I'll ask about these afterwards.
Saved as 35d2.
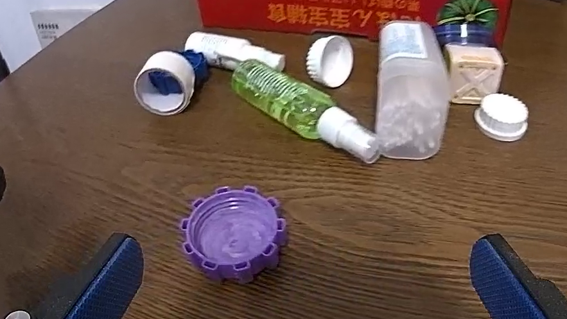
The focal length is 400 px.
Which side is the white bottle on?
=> right
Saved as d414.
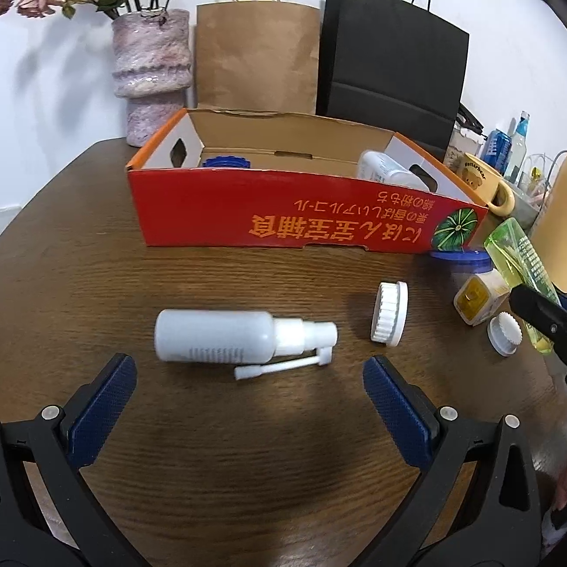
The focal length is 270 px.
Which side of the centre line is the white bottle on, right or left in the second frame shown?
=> left
